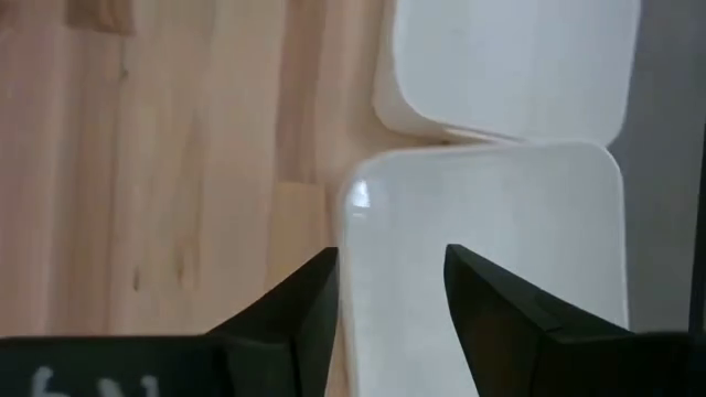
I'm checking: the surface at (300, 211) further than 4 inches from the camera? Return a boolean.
true
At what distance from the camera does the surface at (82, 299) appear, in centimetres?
22.9 centimetres
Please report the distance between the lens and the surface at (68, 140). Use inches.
8.9 inches
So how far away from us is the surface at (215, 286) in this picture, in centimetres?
24.7 centimetres
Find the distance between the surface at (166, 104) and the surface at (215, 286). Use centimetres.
12.9 centimetres
